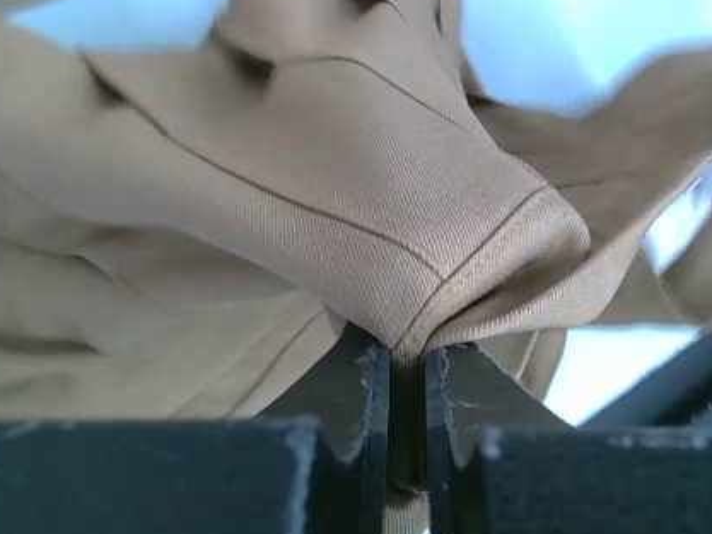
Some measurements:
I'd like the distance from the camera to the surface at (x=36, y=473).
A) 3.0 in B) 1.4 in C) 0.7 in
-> B
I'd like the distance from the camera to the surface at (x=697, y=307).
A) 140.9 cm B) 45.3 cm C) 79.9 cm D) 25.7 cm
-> D
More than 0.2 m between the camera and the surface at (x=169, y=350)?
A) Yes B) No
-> A
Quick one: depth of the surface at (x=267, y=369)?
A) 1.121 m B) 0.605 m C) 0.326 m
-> C
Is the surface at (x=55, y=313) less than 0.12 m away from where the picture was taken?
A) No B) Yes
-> A
